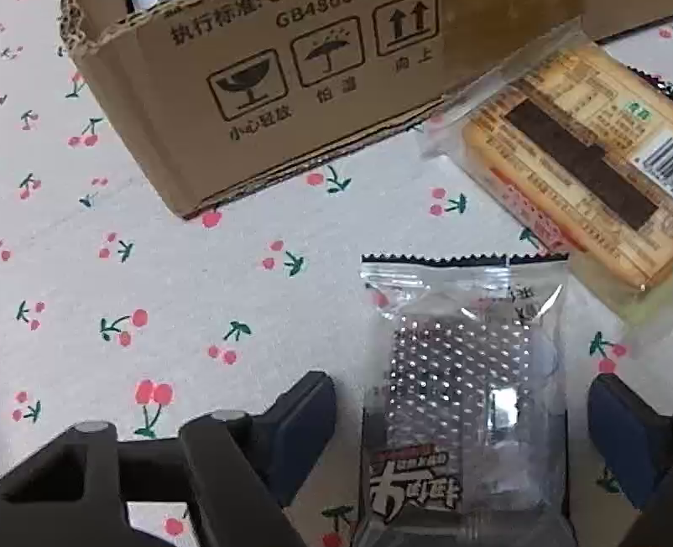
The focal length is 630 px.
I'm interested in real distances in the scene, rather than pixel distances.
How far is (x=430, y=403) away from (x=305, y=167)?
92mm

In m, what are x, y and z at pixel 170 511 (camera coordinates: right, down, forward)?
(-0.047, 0.064, 0.159)

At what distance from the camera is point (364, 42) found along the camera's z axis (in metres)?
0.167

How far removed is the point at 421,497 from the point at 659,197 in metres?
0.099

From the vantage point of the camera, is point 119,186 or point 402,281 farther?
point 119,186

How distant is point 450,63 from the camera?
0.617ft

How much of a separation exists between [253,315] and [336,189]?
0.160 feet

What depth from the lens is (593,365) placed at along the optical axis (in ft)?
0.520

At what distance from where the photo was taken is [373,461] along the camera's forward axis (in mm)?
144

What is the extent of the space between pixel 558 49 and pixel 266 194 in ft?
0.350

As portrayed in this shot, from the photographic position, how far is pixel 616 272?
5.73 inches

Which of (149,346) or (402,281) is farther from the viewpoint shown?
(149,346)

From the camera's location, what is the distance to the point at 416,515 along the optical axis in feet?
0.439

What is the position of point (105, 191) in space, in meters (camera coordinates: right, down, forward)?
(-0.085, -0.028, 0.216)

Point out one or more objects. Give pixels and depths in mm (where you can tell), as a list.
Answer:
- cardboard box (436, 27): 172 mm
- clear packet (466, 388)

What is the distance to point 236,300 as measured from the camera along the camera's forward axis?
18.7 cm

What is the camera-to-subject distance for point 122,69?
0.470ft

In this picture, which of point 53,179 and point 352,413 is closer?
point 352,413
